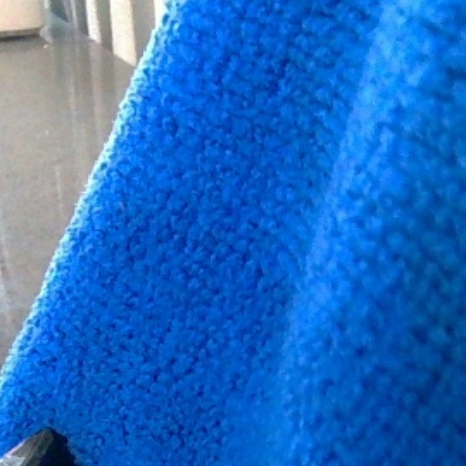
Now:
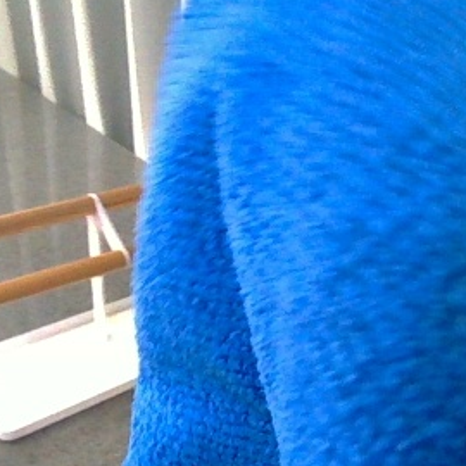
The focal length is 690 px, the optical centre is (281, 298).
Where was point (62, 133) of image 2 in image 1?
hidden
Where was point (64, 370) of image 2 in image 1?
hidden
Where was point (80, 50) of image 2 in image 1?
hidden
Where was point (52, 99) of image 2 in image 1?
hidden
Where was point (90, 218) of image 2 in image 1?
hidden
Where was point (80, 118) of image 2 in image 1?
hidden
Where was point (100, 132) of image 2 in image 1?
hidden
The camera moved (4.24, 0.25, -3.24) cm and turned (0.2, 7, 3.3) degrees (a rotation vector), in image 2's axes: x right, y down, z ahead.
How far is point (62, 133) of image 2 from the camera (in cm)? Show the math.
Same point in image 1: hidden, so can't triangulate
Estimated depth ≈ 110.0 cm
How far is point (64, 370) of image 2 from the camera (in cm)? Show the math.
Same point in image 1: hidden, so can't triangulate
Estimated depth ≈ 55.5 cm
